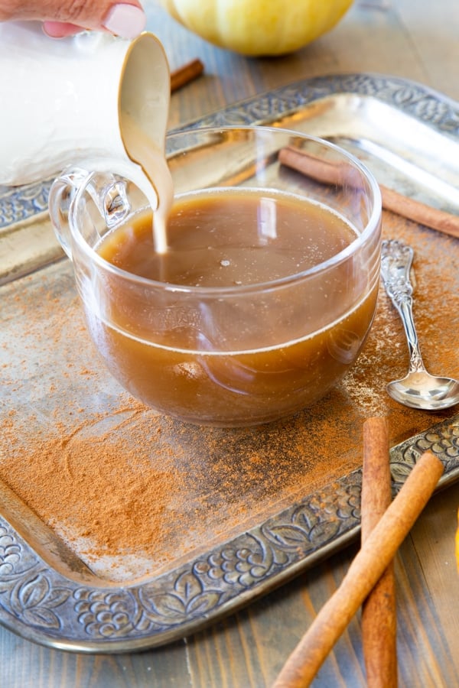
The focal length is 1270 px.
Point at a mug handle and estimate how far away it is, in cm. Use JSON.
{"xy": [99, 193], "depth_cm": 43.8}
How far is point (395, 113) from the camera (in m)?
0.579
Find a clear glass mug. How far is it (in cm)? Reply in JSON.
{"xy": [233, 319], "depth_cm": 38.6}
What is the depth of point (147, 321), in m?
0.394
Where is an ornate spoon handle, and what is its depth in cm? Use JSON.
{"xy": [401, 291], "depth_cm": 47.7}
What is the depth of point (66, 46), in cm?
38.8
